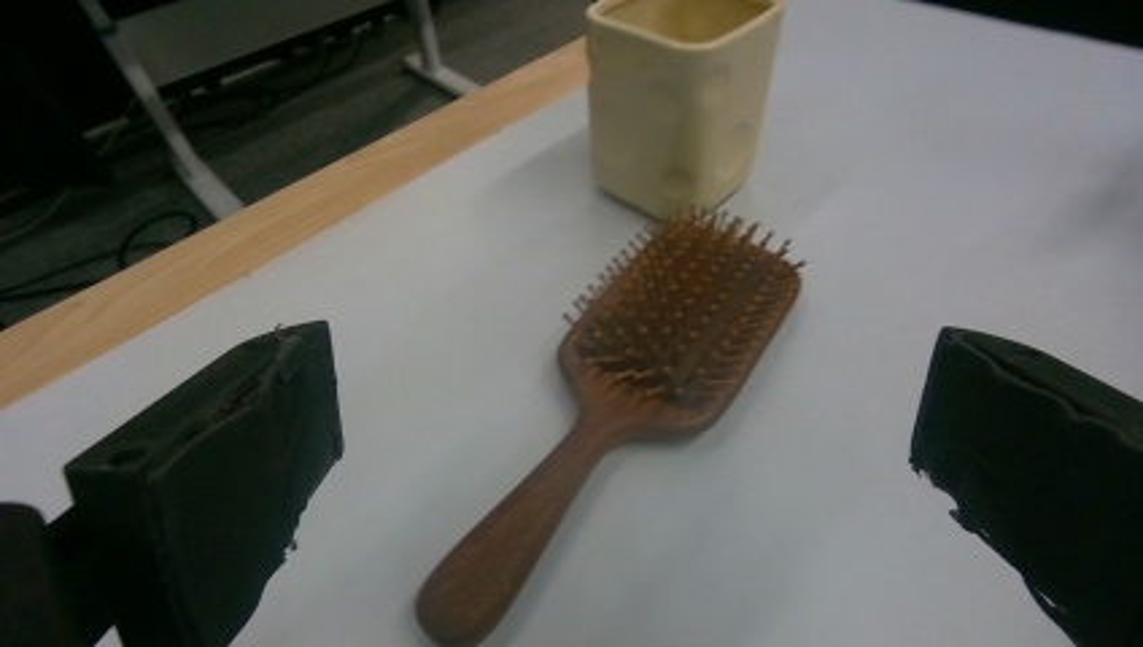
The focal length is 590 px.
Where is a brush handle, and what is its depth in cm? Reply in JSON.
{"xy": [470, 589], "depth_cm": 20.4}
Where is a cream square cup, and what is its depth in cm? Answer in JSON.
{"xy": [680, 52], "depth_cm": 27.3}
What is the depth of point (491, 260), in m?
0.34
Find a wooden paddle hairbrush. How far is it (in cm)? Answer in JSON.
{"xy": [683, 308], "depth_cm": 26.8}
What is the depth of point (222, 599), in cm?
6.2
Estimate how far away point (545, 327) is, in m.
0.30
